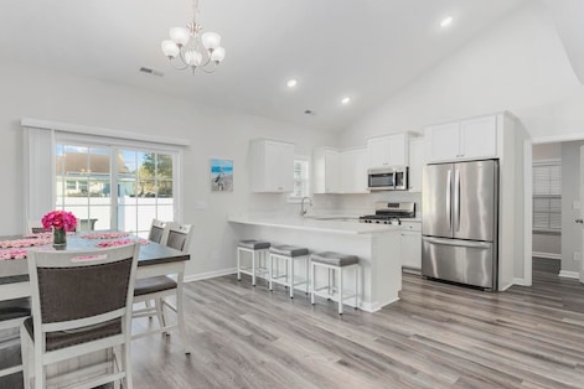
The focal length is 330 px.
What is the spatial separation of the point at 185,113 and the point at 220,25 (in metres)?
1.52

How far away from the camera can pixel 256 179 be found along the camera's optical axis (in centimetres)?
549

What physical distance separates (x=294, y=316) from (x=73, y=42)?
12.2ft

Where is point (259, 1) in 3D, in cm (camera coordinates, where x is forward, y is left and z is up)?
(350, 37, 205)

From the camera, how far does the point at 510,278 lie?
16.3 feet

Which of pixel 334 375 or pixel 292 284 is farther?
pixel 292 284

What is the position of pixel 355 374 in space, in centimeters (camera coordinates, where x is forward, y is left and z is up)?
(233, -43, -127)

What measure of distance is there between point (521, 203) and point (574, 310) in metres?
1.66

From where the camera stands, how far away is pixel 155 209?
4.45m

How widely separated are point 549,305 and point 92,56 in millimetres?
5927

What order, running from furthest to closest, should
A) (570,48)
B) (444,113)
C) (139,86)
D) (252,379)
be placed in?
1. (444,113)
2. (139,86)
3. (570,48)
4. (252,379)

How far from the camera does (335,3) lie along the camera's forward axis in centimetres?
386

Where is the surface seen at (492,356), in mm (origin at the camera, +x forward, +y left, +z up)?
(2704, -1528, -1256)

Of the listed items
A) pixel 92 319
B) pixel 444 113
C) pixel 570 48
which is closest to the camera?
pixel 92 319

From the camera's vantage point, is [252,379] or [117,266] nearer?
[117,266]

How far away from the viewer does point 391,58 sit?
530 cm

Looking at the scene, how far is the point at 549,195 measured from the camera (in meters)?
7.09

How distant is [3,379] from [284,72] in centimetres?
452

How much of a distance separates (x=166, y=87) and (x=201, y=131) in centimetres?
82

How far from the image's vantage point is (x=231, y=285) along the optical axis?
4.51m

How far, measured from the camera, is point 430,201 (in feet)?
16.7

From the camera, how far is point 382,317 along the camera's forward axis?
3.46 m
